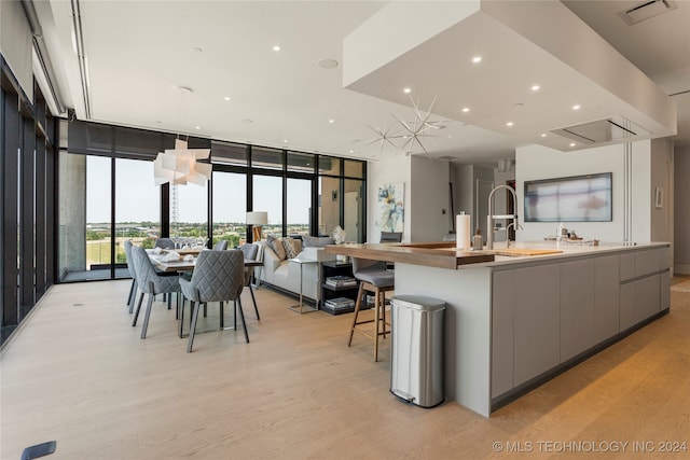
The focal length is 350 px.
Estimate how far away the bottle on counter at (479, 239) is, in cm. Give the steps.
Edge pixels: (478, 228), (478, 250)
True span ≈ 16.0 cm
Span in the image = 250 − 228 = 22 px
Depth = focal length × true span ÷ span in the image = 350 × 16.0 ÷ 22 = 254.5 cm
